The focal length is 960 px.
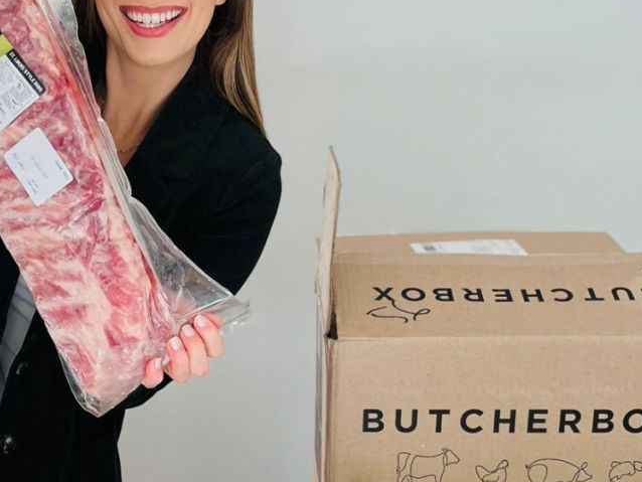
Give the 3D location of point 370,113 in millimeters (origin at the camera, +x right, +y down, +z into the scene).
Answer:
(88, -225, 1698)

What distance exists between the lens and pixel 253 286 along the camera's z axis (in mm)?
1761

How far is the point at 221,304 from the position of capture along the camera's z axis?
94 centimetres

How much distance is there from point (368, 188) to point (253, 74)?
619 millimetres

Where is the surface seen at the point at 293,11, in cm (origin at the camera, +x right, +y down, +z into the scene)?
(-5, -39, 164)

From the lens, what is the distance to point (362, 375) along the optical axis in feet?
2.77

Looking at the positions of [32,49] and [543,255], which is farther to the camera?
[543,255]

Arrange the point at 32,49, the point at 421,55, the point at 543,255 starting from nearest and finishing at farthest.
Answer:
the point at 32,49, the point at 543,255, the point at 421,55

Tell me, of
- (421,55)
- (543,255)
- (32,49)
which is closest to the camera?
(32,49)

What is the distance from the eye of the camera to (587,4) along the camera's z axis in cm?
167

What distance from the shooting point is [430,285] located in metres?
0.90

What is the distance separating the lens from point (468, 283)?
905 mm

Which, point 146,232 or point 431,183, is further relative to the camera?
point 431,183

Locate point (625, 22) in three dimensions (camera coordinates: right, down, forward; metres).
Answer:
(0.53, -0.38, 1.68)

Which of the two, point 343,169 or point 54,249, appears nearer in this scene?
point 54,249

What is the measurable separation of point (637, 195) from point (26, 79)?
1.25 m

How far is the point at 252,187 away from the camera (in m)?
1.07

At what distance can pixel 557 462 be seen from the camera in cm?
87

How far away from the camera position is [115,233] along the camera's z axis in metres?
0.86

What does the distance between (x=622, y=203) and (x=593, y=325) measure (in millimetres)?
970

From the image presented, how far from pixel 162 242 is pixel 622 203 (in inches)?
43.2

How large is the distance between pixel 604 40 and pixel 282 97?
0.57 meters

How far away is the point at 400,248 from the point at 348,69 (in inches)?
26.2
